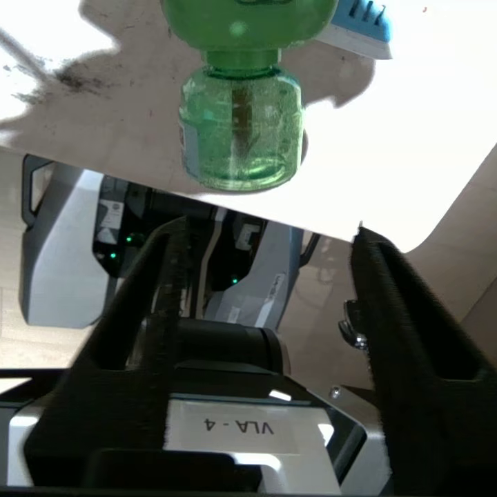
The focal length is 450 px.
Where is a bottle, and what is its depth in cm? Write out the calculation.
Location: (241, 97)
Endpoints: (239, 64), (243, 191)
Apparent span = √((243 - 239)² + (191 - 64)²) = 127 px
Physical span ≈ 4.1 cm
Distance = focal length · physical span / apparent span = 450 · 4.1 / 127 = 14.5 cm
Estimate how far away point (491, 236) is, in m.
1.331
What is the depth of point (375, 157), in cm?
26.7
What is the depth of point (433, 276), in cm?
140.9
